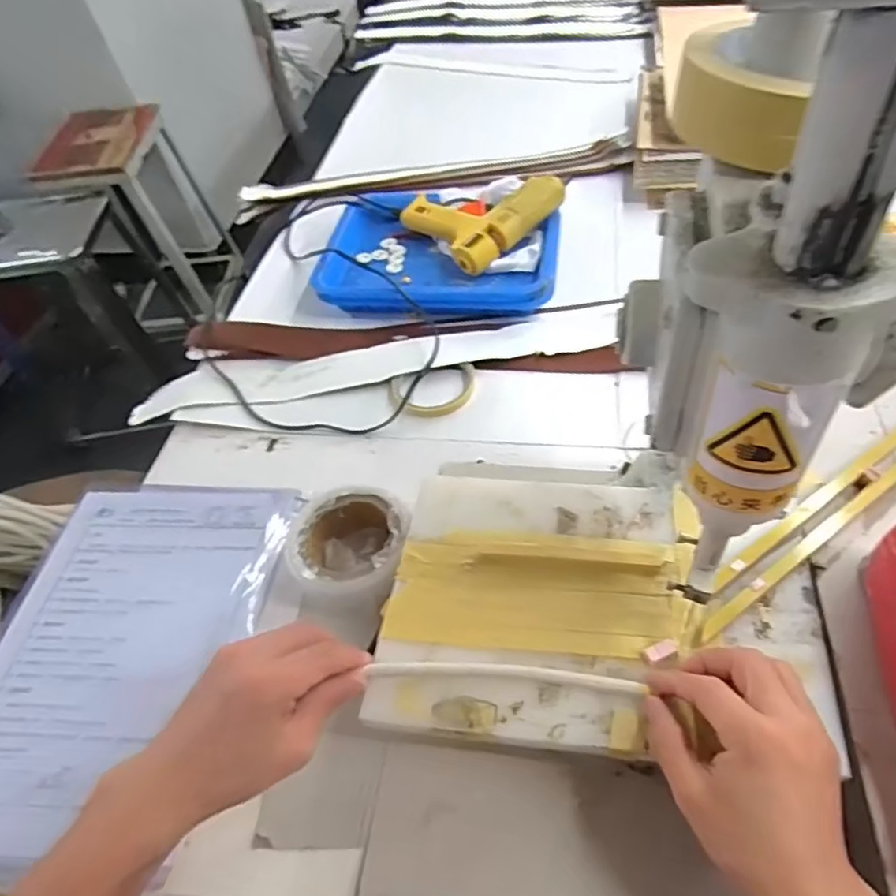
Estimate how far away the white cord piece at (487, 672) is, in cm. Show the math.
Opposite edges: (366, 665), (644, 685)
Physical span ≈ 18.4 cm
Span in pixels = √((644 − 366)² + (685 − 665)²) = 279 px
Focal length ≈ 620 px
Distance from the camera = focal length × physical span ÷ span in pixels = 620 × 18.4 ÷ 279 = 40.9 cm
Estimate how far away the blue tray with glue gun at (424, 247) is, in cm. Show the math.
Opposite edges: (320, 255), (558, 251)
Physical span ≈ 29.8 cm
Span in pixels = √((558 − 320)² + (255 − 251)²) = 238 px
Distance from the camera = focal length × physical span ÷ span in pixels = 620 × 29.8 ÷ 238 = 77.6 cm
